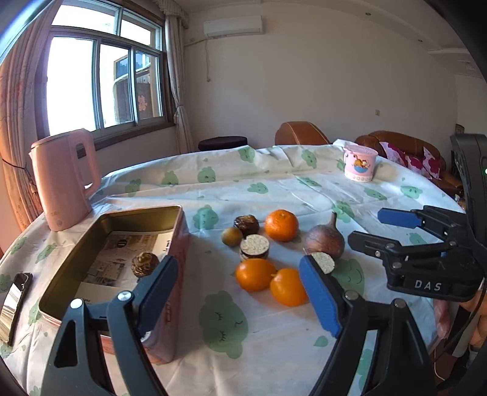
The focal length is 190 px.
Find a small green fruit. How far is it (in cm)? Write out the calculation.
Pixel: (232, 236)
Endpoints: (227, 245), (236, 227)
Apparent size = sqrt((236 - 227)^2 + (245 - 227)^2) = 20 px
Physical size ≈ 2.6 cm
Depth = focal length * physical size / apparent size = 190 * 2.6 / 20 = 24.7 cm
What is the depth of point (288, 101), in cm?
212.3
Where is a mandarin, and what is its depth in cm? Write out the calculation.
Pixel: (281, 225)
Endpoints: (264, 226), (298, 226)
Apparent size = 298 - 264 = 34 px
Physical size ≈ 4.5 cm
Depth = focal length * physical size / apparent size = 190 * 4.5 / 34 = 25.1 cm
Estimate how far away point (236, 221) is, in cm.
26.0
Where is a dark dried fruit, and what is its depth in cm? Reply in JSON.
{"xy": [246, 224], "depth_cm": 25.2}
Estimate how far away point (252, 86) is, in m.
2.088
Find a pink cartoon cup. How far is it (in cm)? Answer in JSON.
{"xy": [359, 167], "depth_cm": 39.9}
